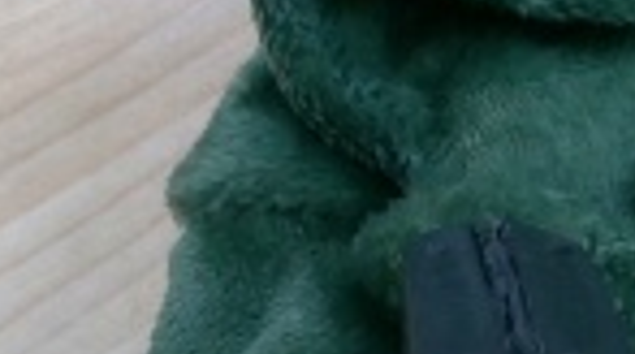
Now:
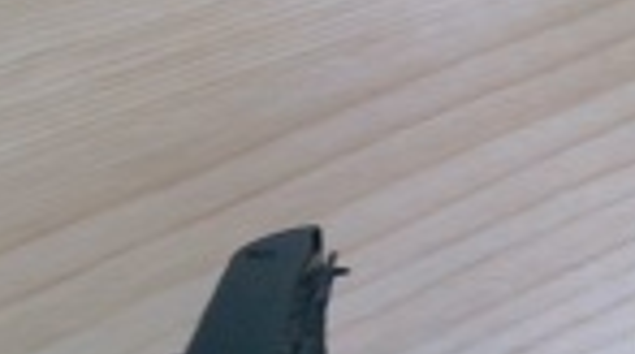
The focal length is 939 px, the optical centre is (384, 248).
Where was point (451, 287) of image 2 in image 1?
out of view
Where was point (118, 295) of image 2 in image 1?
out of view
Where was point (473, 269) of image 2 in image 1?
out of view
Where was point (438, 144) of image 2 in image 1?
out of view
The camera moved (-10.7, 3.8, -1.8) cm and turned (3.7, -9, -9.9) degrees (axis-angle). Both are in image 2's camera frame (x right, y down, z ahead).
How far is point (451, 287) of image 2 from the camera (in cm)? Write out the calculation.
In image 1: out of view, so can't triangulate
Depth by eye ≈ 17.2 cm
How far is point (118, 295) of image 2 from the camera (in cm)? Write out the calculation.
In image 1: out of view, so can't triangulate
Depth by eye ≈ 16.8 cm
